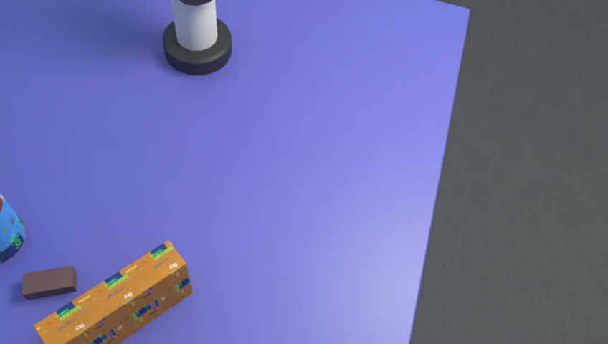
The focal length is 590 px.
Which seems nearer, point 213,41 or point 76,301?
point 76,301

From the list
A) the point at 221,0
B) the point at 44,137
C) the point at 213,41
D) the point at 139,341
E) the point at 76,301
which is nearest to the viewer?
the point at 76,301

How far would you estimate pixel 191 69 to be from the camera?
89.7cm

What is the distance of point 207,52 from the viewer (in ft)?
2.93

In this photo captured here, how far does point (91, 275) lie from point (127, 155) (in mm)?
180

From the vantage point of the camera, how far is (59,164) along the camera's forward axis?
81.2cm

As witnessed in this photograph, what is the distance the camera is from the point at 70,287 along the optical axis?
27.76 inches

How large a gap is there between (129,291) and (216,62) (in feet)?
1.33

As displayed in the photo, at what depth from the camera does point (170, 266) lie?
64.7 centimetres

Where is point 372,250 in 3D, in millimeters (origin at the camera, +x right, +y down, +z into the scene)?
(91, 104, 780)

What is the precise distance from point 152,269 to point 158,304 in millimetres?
63

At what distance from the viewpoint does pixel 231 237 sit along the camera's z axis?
0.77 metres

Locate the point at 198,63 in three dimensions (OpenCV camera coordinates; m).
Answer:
(-0.158, -0.163, 0.887)

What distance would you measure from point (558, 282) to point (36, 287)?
1318mm

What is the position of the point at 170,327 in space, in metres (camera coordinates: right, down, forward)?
(-0.160, 0.186, 0.706)

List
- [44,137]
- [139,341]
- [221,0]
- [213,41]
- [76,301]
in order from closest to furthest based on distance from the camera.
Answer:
[76,301] < [139,341] < [44,137] < [213,41] < [221,0]

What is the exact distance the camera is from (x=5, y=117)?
845 millimetres

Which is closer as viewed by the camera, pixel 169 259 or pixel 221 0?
pixel 169 259

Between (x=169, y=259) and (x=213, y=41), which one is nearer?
(x=169, y=259)

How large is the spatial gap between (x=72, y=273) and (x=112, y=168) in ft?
0.54

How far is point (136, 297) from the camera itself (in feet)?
2.07

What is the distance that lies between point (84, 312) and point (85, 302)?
0.01 m

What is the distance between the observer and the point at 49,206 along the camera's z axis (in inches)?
30.63
